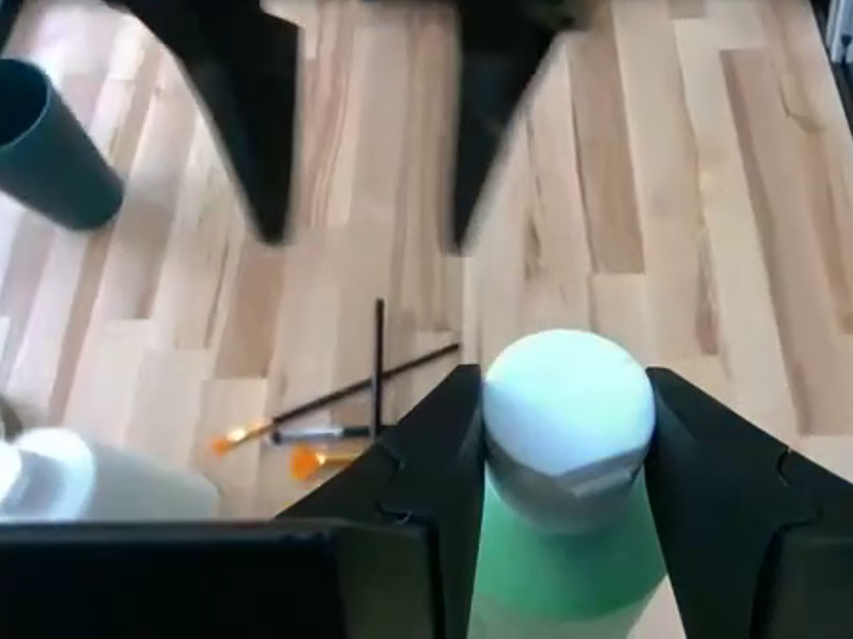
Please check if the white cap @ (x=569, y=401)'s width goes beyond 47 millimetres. no
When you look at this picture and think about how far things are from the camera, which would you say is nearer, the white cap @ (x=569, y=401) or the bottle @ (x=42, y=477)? the white cap
